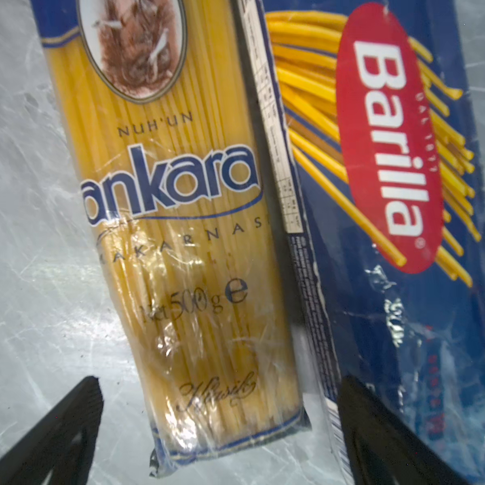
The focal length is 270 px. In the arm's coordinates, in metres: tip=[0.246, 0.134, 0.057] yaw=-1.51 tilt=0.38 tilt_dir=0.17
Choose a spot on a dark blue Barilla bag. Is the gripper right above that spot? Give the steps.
Dark blue Barilla bag: pixel (391, 210)
Spot straight below the gripper: (228, 366)
Gap right in the picture ≈ 0.055 m
Gap up in the picture ≈ 0.060 m
Picture right, in the arm's axes = (cos(yaw), sin(yaw)) = (cos(-1.51), sin(-1.51)) = (0.061, -0.998)
Picture up, in the arm's axes = (-sin(yaw), cos(yaw)) = (0.998, 0.061)
Move = gap right * picture right + gap up * picture up = 0.055 * (0.061, -0.998) + 0.060 * (0.998, 0.061) = (0.063, -0.051) m
Goal = tip + move = (0.246, 0.134) + (0.063, -0.051) = (0.309, 0.083) m
Distance to move = sqrt(0.063^2 + (-0.051)^2) = 0.081 m
Lined up (within 0.02 m)? 0.081 >= 0.02, so no
